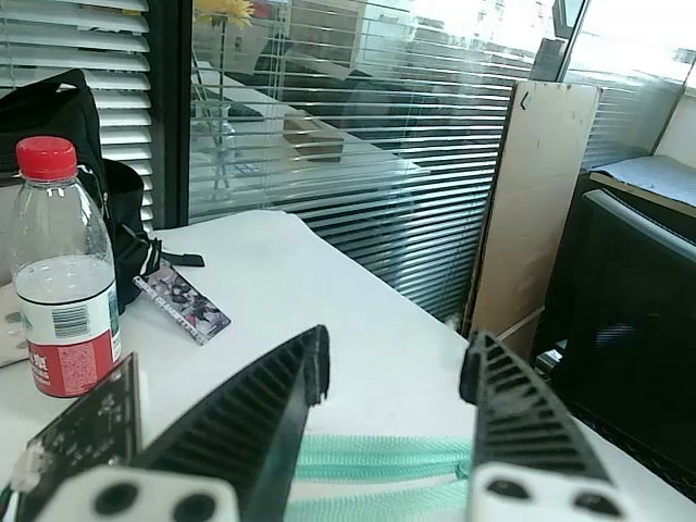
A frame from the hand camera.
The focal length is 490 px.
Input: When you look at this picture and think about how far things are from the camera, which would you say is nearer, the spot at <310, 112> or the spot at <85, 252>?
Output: spot at <85, 252>
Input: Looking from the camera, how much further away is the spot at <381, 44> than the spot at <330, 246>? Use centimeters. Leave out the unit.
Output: 11.0
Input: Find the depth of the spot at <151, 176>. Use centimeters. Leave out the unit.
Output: 65.0
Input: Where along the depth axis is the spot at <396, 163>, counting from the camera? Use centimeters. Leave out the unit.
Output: 97.8
